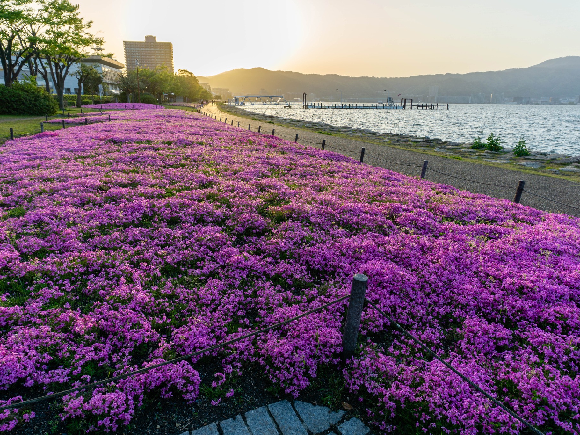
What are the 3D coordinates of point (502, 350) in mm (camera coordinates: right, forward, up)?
(3771, 5407, -2365)

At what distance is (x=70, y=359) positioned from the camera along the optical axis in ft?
15.4

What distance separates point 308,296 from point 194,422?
3137 millimetres

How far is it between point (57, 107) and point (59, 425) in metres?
60.7

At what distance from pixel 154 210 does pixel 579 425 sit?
10.7m

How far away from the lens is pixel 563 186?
17.5 meters

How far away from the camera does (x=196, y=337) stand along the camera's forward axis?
205 inches

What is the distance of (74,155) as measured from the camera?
1726 cm

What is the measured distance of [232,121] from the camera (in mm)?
46777

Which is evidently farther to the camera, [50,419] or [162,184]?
[162,184]

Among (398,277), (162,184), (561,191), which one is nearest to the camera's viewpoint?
(398,277)

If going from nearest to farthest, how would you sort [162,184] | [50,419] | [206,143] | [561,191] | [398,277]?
[50,419], [398,277], [162,184], [561,191], [206,143]

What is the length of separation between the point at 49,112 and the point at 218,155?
43369 millimetres

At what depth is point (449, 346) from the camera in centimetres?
553

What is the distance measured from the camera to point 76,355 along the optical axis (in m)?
4.68

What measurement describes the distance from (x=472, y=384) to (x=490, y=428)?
616 mm

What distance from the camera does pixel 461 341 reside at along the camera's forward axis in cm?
545

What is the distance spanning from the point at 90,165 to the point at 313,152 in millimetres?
13972

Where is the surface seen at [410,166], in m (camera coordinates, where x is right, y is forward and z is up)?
(8.57, 21.58, 3.60)

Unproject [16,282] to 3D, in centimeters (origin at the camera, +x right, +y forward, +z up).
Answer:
(-566, 636, -135)

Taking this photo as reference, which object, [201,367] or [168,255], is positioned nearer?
[201,367]

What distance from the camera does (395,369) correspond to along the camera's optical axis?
4767 mm

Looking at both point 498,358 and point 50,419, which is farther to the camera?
point 498,358
